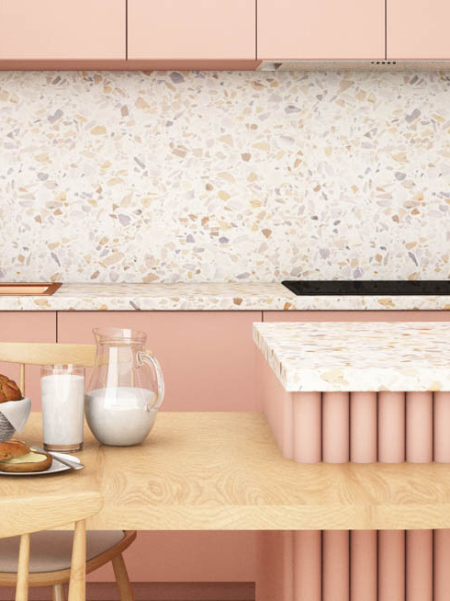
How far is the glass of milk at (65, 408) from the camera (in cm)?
137.9
